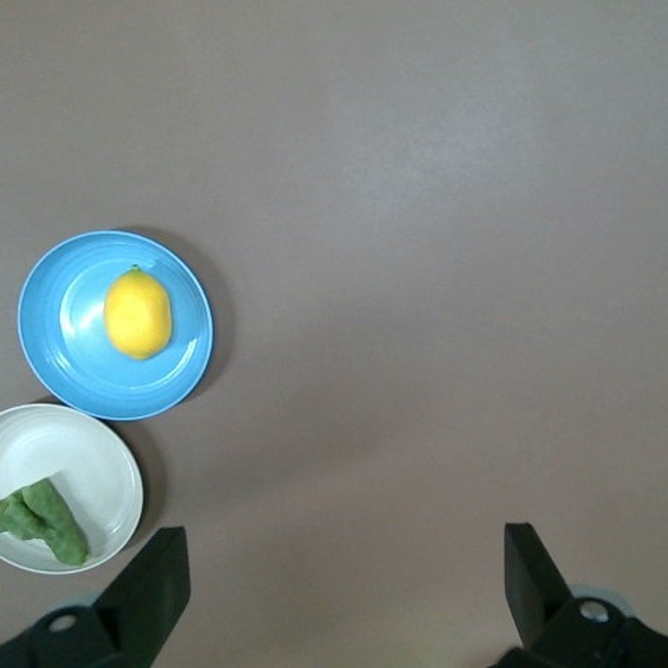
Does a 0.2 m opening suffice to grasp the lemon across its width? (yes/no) yes
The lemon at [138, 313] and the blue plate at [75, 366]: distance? about 0.12 m
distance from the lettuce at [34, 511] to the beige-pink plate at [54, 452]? about 0.06 m
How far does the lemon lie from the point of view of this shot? about 0.51 m
